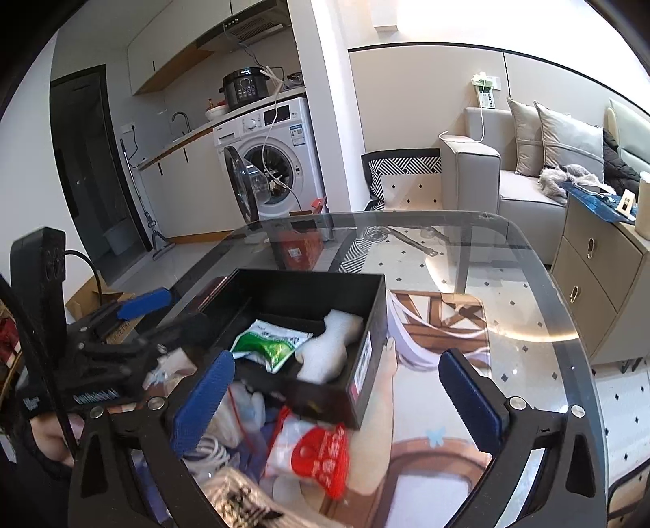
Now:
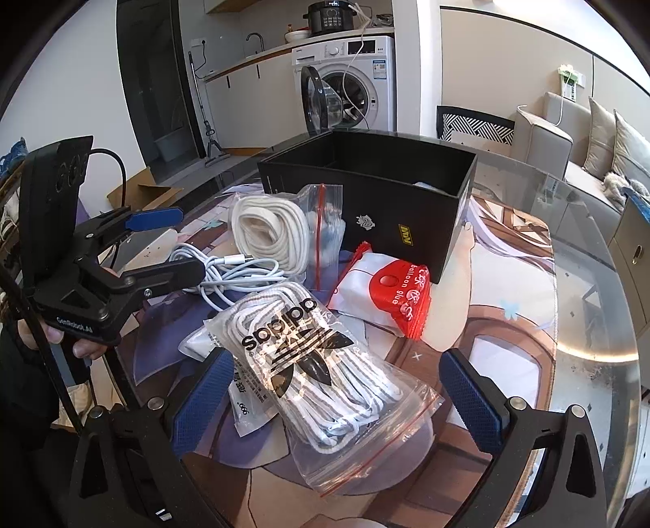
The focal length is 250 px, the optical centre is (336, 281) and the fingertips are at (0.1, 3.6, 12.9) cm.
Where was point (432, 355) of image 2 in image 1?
[360, 498]
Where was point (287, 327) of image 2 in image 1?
[234, 509]
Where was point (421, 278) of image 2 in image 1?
[334, 446]
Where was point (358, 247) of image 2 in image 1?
[280, 411]
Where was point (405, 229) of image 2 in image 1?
[311, 405]
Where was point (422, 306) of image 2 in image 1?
[340, 467]
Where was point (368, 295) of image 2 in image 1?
[291, 469]
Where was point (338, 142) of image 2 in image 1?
[244, 286]
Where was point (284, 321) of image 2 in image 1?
[231, 504]
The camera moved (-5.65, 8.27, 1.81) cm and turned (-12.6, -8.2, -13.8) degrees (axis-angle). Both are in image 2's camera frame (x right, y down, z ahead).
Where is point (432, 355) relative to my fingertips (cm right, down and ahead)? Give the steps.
Same point in image 1: (360, 498)
Lens distortion: too large to triangulate
Depth by eye ~ 14.1 cm
Right of the camera ~ 5.9 cm
Down from the camera ~ 4.6 cm
Offset = (right, down, depth) - fingertips = (5.9, 4.6, 14.1) - (0.1, 3.6, 12.9) = (5.8, 1.0, 1.2) cm
Between the fingers? no
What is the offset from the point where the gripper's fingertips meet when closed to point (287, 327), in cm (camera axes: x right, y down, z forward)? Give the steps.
Same point in image 1: (234, 509)
Lens distortion: too large to triangulate
Depth by eye ~ 12.6 cm
Right of the camera ~ -2.6 cm
Down from the camera ~ 2.4 cm
Offset = (right, down, depth) - fingertips = (-2.6, 2.4, 12.6) - (0.1, 3.6, 12.9) = (-2.7, -1.2, -0.3) cm
Between the fingers? maybe
